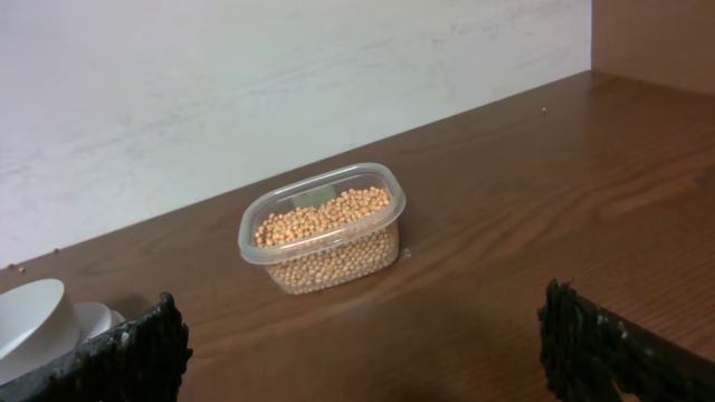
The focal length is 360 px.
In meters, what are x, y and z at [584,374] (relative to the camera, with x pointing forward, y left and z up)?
(0.071, -0.045, -0.035)

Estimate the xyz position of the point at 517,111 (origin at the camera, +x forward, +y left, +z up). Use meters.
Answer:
(0.588, -0.267, 0.143)

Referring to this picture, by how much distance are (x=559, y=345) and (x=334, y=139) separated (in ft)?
1.842

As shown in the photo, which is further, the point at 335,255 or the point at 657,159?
the point at 657,159

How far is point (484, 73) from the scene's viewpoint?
2.042 feet

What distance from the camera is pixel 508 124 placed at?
553 millimetres

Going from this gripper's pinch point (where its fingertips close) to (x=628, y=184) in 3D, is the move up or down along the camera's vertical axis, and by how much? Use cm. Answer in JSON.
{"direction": "up", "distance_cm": 4.9}

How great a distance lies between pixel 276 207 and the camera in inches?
15.61

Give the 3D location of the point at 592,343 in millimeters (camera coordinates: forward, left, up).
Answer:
(71, -47, -28)

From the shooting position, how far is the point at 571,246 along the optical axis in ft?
1.043

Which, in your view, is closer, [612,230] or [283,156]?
[612,230]

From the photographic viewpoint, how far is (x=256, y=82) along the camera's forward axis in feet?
1.812

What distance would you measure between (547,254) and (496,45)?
0.426 metres

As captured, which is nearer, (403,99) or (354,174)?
(354,174)

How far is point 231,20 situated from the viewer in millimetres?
510

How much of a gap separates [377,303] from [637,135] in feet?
1.251

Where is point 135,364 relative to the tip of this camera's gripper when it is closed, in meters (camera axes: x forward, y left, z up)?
(-0.017, 0.047, -0.001)

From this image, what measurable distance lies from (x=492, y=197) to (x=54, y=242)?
2.248 ft

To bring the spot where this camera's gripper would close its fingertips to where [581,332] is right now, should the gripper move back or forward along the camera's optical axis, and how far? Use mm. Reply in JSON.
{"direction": "back", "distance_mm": 21}

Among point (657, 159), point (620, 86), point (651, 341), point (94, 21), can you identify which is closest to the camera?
point (651, 341)

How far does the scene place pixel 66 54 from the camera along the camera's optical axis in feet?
1.596

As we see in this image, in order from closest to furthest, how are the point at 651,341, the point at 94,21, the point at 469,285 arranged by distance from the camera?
the point at 651,341
the point at 469,285
the point at 94,21

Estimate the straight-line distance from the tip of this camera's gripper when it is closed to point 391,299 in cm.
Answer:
23.7

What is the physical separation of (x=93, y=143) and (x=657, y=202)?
71.2 centimetres

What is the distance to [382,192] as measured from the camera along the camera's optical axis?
0.377 metres

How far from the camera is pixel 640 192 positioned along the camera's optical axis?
1.146 feet

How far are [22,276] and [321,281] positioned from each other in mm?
534
